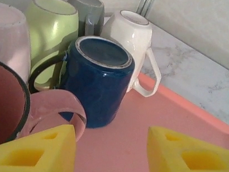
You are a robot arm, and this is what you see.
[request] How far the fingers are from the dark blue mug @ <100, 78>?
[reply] 13.9 cm
